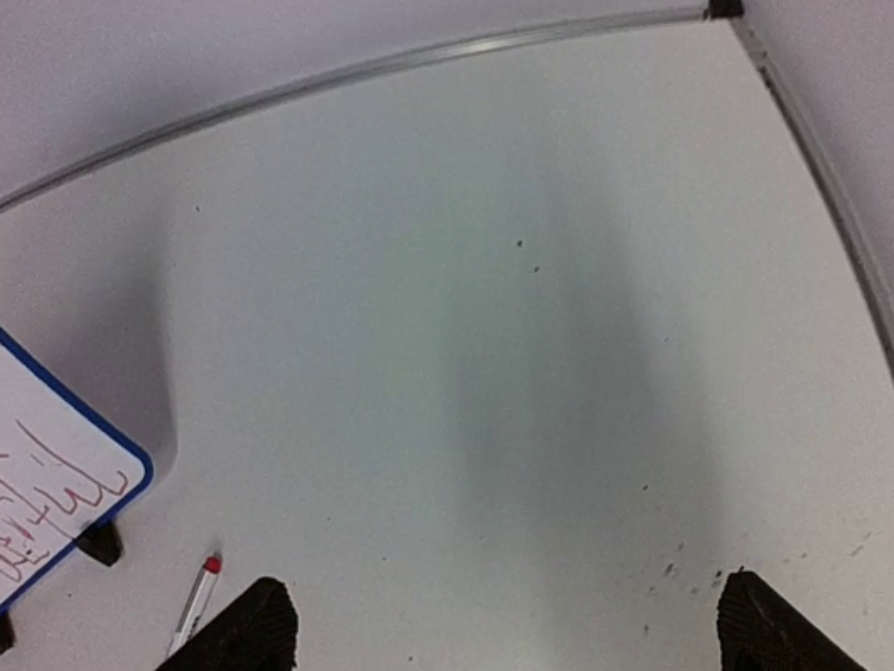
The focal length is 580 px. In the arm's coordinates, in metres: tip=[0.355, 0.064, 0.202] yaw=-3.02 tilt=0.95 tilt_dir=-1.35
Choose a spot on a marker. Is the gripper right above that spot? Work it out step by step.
Marker: at (210, 572)
Going straight down, the gripper lands at: (565, 599)
Offset right in the picture ≈ -0.210 m
Offset up in the picture ≈ 0.004 m
Picture right, in the arm's axes = (cos(yaw), sin(yaw)) = (cos(-3.02), sin(-3.02)) = (-0.993, -0.121)
Picture up, in the arm's axes = (-sin(yaw), cos(yaw)) = (0.121, -0.993)
Move = offset right · picture right + offset up · picture up = -0.210 · (-0.993, -0.121) + 0.004 · (0.121, -0.993) = (0.209, 0.021) m
Target = tip + move = (0.355, 0.064) + (0.209, 0.021) = (0.564, 0.085) m
Length of the move = √(0.209² + 0.021²) = 0.210 m
Lined up (within 0.02 m)? 0.210 ≥ 0.02, so no
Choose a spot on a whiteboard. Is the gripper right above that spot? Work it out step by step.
Whiteboard: at (59, 471)
Going straight down, the gripper lands at: (565, 599)
Offset right in the picture ≈ -0.295 m
Offset up in the picture ≈ 0.046 m
Picture right, in the arm's axes = (cos(yaw), sin(yaw)) = (cos(-3.02), sin(-3.02)) = (-0.993, -0.121)
Picture up, in the arm's axes = (-sin(yaw), cos(yaw)) = (0.121, -0.993)
Move = offset right · picture right + offset up · picture up = -0.295 · (-0.993, -0.121) + 0.046 · (0.121, -0.993) = (0.299, -0.010) m
Target = tip + move = (0.355, 0.064) + (0.299, -0.010) = (0.654, 0.054) m
Length of the move = √(0.299² + (-0.010)²) = 0.299 m
Lined up (within 0.02 m)? 0.299 ≥ 0.02, so no
